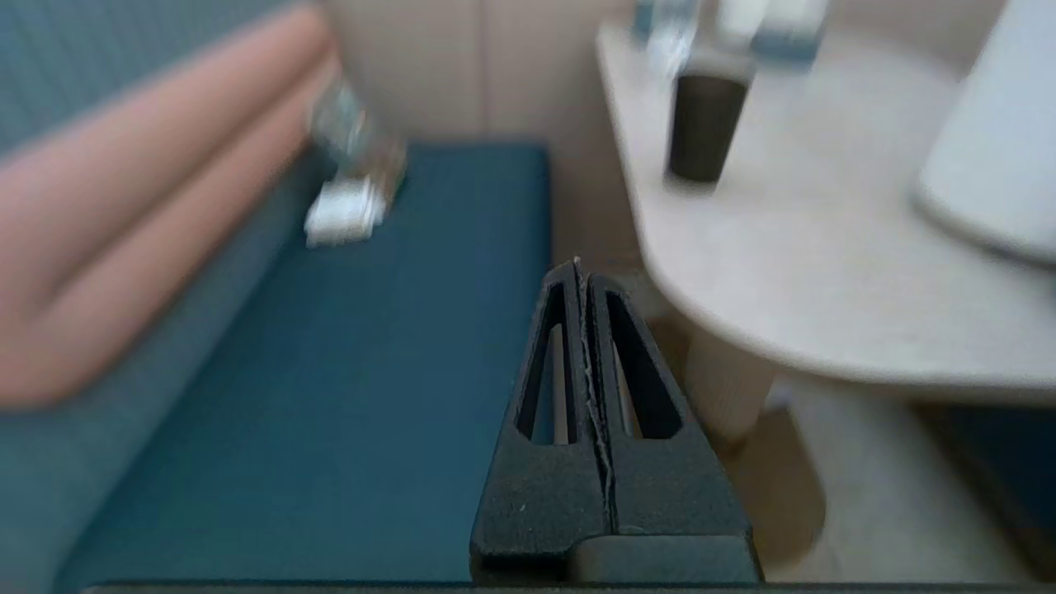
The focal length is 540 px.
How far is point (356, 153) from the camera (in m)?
1.07
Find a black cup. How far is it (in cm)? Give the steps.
Pixel: (709, 96)
Endpoints: (695, 181), (714, 75)
Apparent size = sqrt((714 - 695)**2 + (181 - 75)**2) = 108 px
Real size ~ 10.4 cm
Distance = focal length * real size / apparent size = 540 * 10.4 / 108 = 52.0 cm
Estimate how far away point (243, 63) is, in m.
0.85
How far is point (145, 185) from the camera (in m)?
0.66
